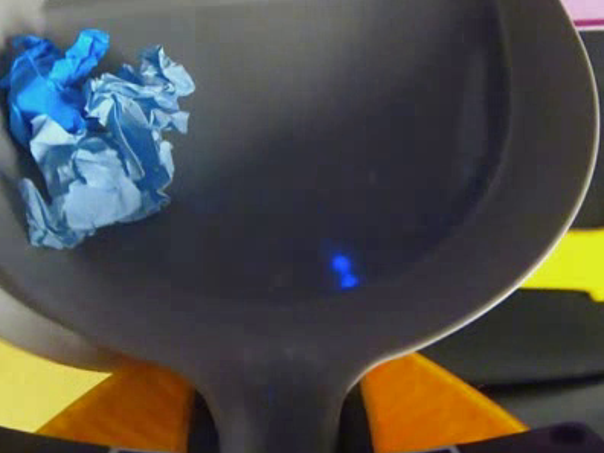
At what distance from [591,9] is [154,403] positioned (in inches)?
14.33

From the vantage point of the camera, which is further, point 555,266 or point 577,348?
point 577,348

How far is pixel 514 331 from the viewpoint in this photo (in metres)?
0.614

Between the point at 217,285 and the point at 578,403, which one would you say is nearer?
the point at 217,285

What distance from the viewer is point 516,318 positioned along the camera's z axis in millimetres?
590

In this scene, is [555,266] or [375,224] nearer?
[375,224]

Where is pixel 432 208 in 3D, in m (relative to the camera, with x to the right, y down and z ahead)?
(0.045, -0.006, 0.167)

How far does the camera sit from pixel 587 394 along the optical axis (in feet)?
2.653

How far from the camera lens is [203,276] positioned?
0.549ft

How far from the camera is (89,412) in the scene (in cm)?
10.0

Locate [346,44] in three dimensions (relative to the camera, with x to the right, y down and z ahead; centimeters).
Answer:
(1.7, -7.4, 16.6)

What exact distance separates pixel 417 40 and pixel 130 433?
0.167 metres

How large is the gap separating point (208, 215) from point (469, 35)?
0.123 metres

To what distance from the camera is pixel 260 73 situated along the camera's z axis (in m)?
0.169

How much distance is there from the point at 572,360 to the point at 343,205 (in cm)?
69.5

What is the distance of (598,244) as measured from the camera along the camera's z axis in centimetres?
44.6

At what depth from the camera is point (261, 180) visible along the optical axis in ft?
0.566
